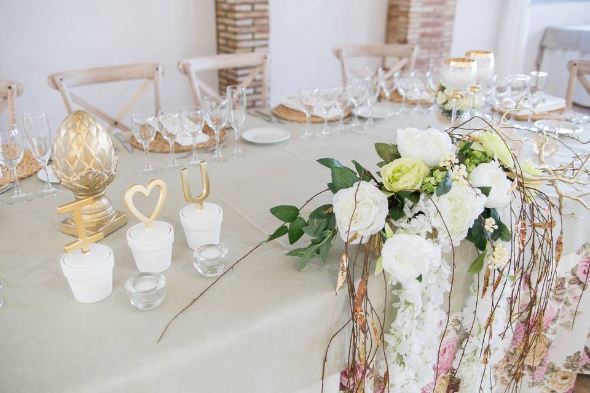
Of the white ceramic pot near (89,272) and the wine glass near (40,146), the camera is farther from the wine glass.
